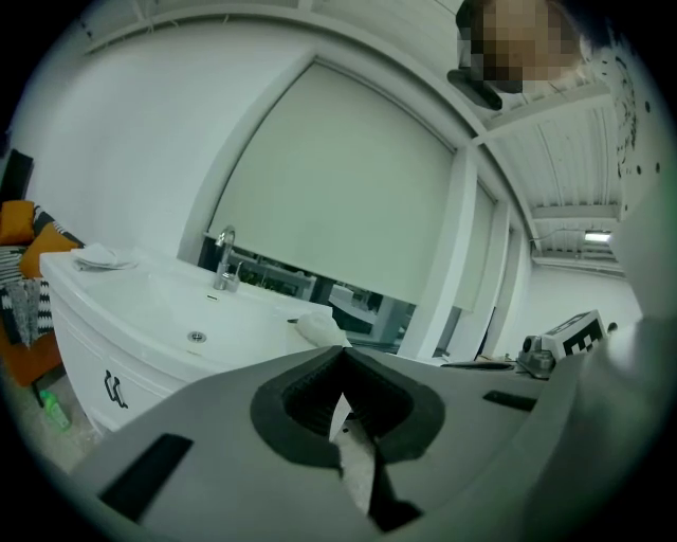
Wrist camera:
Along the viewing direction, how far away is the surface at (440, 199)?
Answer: It's about 118 centimeters away.
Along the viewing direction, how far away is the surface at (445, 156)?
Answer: It's about 118 centimeters away.
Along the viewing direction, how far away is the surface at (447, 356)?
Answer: It's about 159 centimeters away.
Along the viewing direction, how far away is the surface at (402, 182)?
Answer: It's about 104 centimeters away.
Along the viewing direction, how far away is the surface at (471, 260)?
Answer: It's about 143 centimeters away.
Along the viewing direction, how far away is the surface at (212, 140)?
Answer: It's about 51 centimeters away.
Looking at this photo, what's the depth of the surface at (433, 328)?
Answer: Looks like 110 centimeters.
